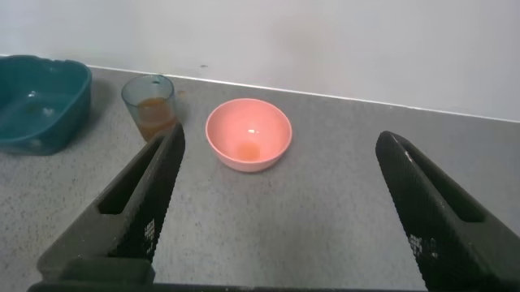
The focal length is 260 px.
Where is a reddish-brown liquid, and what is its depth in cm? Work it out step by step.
Position in the image: (158, 118)
Endpoints: (137, 125), (169, 106)
Size in pixels = √((169 - 137)² + (125 - 106)²) = 37 px
Real size ≈ 6.6 cm
Distance = focal length · real size / size in pixels = 260 · 6.6 / 37 = 46.4 cm
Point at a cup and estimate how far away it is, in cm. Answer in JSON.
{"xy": [149, 90], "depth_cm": 46.8}
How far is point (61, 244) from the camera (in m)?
0.07
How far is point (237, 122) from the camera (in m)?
0.51
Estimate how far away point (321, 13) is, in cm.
49.9
